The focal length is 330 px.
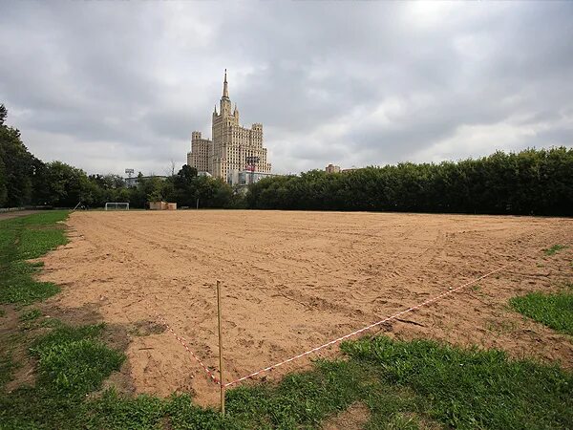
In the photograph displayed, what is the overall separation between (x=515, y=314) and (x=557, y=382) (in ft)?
6.56

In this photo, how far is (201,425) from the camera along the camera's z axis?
9.68ft

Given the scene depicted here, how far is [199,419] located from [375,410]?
5.33 feet

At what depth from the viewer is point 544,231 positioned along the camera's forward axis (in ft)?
43.7

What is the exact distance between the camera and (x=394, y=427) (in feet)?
9.48

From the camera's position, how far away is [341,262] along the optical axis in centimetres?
982

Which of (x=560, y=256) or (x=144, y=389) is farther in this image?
(x=560, y=256)

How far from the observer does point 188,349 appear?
4.51 metres

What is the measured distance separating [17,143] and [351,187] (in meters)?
53.7

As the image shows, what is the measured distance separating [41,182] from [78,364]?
82.7 metres

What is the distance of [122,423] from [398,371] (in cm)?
279

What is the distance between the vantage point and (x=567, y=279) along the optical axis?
6.67m

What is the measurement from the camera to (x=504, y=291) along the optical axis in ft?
20.7

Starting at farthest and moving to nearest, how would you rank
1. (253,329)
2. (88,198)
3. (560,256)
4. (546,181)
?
(88,198) → (546,181) → (560,256) → (253,329)

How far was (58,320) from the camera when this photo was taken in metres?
5.51

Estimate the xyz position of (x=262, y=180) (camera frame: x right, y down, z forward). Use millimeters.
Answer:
(-5221, -7473, 71562)

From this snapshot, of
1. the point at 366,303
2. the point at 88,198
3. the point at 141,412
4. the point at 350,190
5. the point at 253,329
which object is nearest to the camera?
the point at 141,412

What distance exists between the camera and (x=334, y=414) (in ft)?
10.2

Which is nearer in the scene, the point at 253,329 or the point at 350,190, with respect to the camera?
the point at 253,329

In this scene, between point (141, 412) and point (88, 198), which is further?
point (88, 198)

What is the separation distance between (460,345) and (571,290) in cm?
342

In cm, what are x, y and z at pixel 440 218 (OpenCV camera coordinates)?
(1118, 24, 2419)

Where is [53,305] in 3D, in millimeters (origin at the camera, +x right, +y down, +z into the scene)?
(-4438, 1722, 6371)
